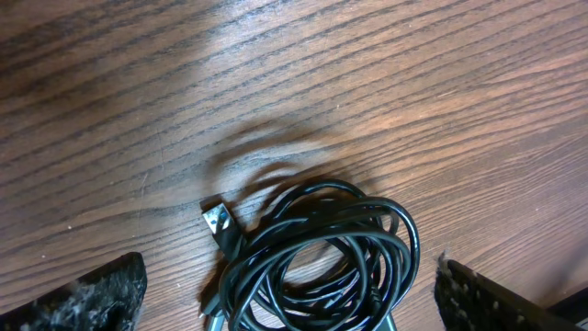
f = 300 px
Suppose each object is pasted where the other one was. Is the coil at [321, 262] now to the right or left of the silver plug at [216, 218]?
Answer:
left
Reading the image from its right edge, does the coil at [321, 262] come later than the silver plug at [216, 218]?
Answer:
no
